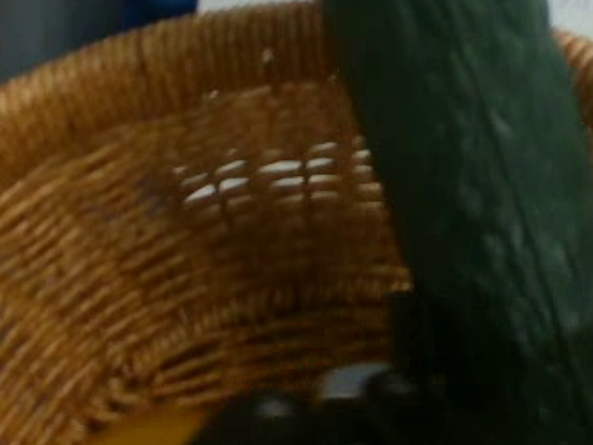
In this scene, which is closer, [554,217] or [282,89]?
[554,217]

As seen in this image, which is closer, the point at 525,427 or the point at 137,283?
the point at 525,427

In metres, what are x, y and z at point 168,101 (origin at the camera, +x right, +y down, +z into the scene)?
(-0.029, -0.027, 0.245)

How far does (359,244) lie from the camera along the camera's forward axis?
10.83 inches

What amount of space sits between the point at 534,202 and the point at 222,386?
0.154 meters

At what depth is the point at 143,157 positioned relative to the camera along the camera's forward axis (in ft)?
0.838

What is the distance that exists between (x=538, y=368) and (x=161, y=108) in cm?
12.4

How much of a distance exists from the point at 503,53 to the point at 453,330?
40 mm

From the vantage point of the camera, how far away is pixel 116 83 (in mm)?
239

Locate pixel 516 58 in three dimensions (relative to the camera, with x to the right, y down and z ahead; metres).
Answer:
(0.029, -0.022, 0.144)

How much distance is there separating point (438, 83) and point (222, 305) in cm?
15.1

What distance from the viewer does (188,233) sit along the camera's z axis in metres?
0.273

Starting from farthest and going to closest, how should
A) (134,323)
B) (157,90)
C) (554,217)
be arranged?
(134,323)
(157,90)
(554,217)

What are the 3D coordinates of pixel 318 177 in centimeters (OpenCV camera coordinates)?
(0.5, -1.1, 26.4)

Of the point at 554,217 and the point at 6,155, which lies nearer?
the point at 554,217

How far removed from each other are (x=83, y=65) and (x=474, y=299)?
0.391ft

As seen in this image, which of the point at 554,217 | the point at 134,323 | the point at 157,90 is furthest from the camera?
the point at 134,323

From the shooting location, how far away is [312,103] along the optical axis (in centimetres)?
24.8

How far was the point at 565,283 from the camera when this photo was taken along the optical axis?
0.486 ft

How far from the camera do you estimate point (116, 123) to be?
0.248m

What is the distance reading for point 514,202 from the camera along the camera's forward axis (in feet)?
0.478

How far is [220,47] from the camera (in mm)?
235
